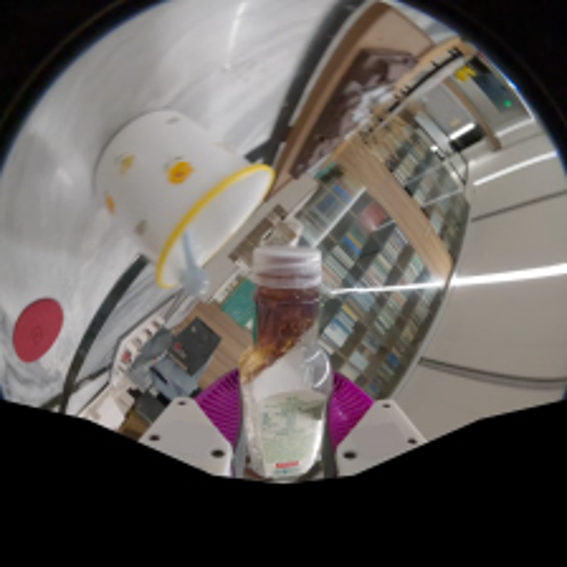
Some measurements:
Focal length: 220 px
<question>How far is pixel (153, 330) from where the picture was taken? Report lengths in centimeters. Leave out the unit.</question>
<answer>52.2</answer>
<question>What distance separates pixel (312, 107) from the camera? Report lengths in centimeters. Leave out the unit.</question>
<answer>25.2</answer>
<question>which is nearer, pixel (203, 345) or pixel (406, 269)</question>
<answer>pixel (203, 345)</answer>
<question>Tell me: pixel (459, 305) or pixel (170, 269), which is nearer the camera?</question>
<answer>pixel (170, 269)</answer>
<question>Estimate the real-world distance between pixel (429, 178) and pixel (312, 107). Report lengths in centimeters. Leave out the unit.</question>
<answer>415.1</answer>
<question>From where this photo was taken, how far away is pixel (429, 178)? Report lengths in centimeters. Leave out the unit.</question>
<answer>303.4</answer>
